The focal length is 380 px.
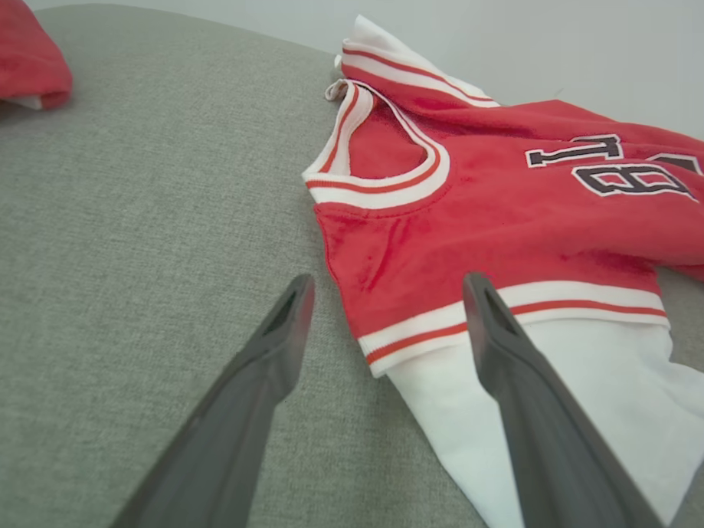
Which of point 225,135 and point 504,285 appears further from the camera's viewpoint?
point 225,135

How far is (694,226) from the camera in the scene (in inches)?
6.64

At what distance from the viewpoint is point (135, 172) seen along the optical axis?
0.568 feet

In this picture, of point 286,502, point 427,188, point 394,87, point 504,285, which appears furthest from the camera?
point 394,87

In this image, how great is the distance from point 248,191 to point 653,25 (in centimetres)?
61.5

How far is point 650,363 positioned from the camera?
15.5 cm

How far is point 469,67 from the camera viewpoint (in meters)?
0.51

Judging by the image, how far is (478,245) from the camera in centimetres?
15.6

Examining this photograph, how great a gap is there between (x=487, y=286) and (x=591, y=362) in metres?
0.09

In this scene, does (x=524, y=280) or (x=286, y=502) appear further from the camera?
(x=524, y=280)

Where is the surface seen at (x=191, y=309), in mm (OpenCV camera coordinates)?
(-58, 16, 139)

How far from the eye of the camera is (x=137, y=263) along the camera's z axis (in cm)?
14.6

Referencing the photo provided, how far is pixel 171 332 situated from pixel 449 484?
0.344 ft

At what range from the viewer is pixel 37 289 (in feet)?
0.44

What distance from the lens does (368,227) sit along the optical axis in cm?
15.8

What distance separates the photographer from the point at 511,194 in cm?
18.1

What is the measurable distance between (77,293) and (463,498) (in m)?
0.15

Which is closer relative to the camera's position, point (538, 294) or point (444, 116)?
point (538, 294)

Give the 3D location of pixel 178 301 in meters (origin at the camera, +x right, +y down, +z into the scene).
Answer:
(-0.063, 0.013, 0.140)

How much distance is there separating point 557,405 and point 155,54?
313mm

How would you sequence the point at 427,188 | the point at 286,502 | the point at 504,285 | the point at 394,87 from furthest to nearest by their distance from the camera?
the point at 394,87 > the point at 427,188 > the point at 504,285 > the point at 286,502

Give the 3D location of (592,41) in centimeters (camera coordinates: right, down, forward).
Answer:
(33.6, -31.2, 47.7)

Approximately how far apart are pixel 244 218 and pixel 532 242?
0.13 m
